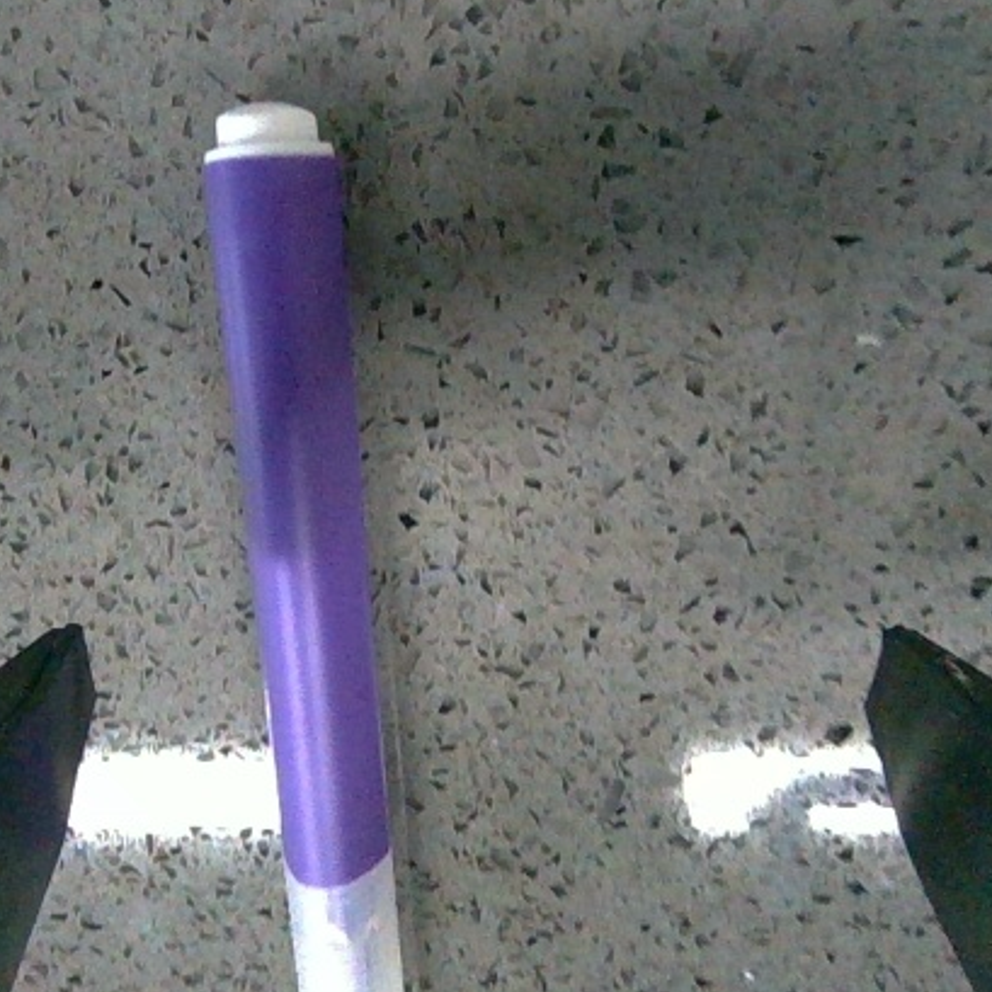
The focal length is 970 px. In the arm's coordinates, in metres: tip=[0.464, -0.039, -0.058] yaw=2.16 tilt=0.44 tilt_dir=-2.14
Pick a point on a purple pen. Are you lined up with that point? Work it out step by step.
Purple pen: pixel (270, 175)
Where the gripper would land: (482, 605)
Offset right in the image ≈ -0.023 m
Offset up in the image ≈ 0.052 m
Image right, in the arm's axes = (cos(yaw), sin(yaw)) = (cos(2.16), sin(2.16)) = (-0.556, 0.831)
Image up, in the arm's axes = (-sin(yaw), cos(yaw)) = (-0.831, -0.556)
Move = offset right · image right + offset up · image up = -0.023 · (-0.556, 0.831) + 0.052 · (-0.831, -0.556) = (-0.030, -0.048) m
Goal = tip + move = (0.464, -0.039) + (-0.030, -0.048) = (0.434, -0.087) m
Length of the move = √((-0.030)² + (-0.048)²) = 0.057 m
Lined up (within 0.02 m)? 0.057 ≥ 0.02, so no
